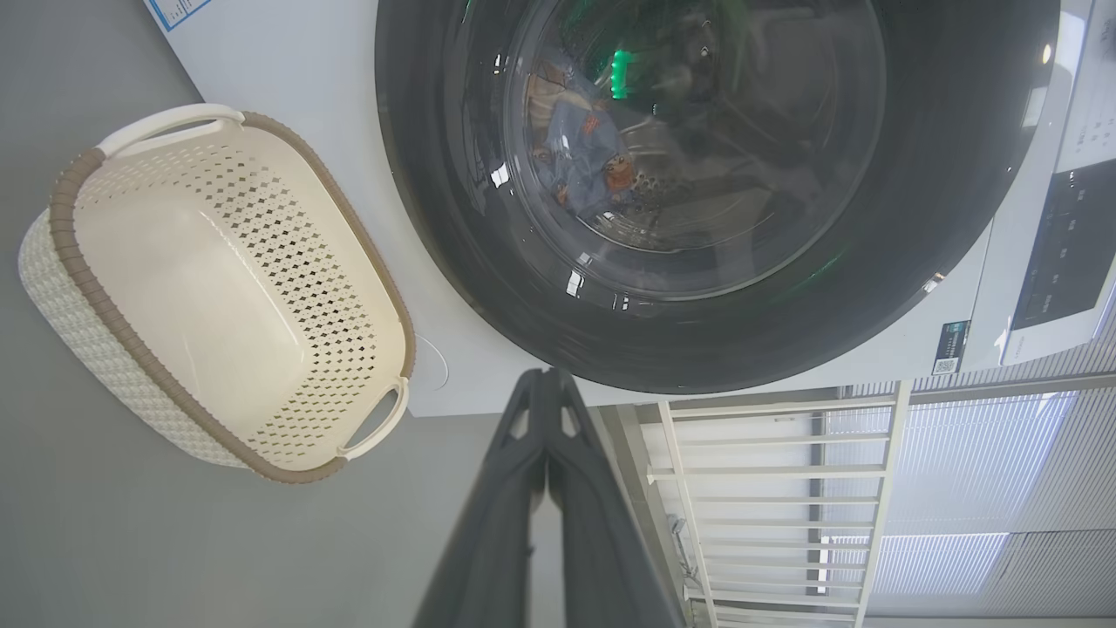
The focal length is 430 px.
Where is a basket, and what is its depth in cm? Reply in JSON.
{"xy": [207, 282], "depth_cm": 41.2}
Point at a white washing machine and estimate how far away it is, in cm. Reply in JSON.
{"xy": [904, 188], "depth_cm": 30.3}
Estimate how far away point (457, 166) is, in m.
0.362
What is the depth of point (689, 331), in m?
0.399
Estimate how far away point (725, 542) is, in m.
1.792
